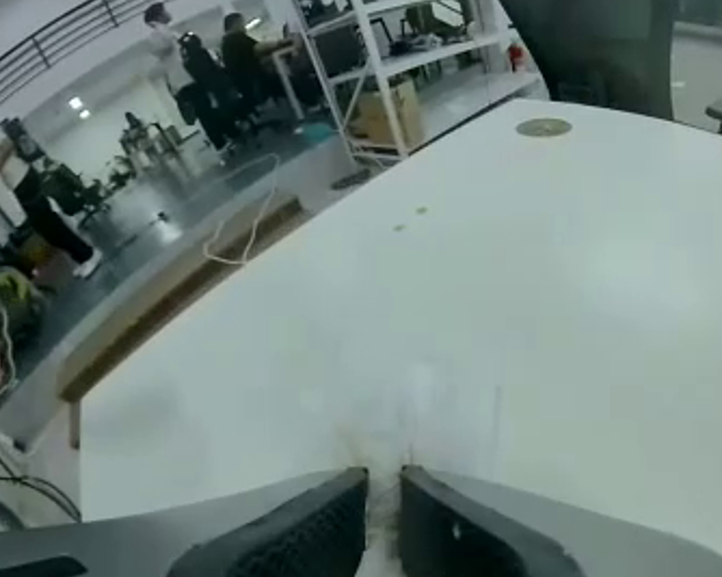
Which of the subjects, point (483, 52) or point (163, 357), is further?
point (483, 52)

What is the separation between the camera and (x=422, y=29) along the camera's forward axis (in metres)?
2.44

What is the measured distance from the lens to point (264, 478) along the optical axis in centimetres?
13.8

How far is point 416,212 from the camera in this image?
0.832 feet

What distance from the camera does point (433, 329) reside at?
168mm

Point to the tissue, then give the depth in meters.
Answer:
(420, 405), 0.140 meters

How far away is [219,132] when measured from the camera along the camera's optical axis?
118.44 inches

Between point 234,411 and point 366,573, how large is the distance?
0.11 m

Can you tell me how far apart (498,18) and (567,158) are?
3615 mm

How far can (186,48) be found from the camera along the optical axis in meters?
2.52

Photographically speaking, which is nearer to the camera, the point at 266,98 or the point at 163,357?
the point at 163,357

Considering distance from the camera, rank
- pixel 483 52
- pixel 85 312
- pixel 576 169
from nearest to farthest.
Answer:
pixel 576 169 < pixel 85 312 < pixel 483 52

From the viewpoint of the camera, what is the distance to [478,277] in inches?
7.20

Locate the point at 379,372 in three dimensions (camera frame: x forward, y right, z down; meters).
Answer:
(0.160, 0.009, 0.042)

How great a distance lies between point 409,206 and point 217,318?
177mm

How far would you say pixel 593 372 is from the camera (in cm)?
12.0

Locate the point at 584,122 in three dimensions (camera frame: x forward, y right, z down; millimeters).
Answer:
(286, 233, -182)

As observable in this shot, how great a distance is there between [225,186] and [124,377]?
2.45m
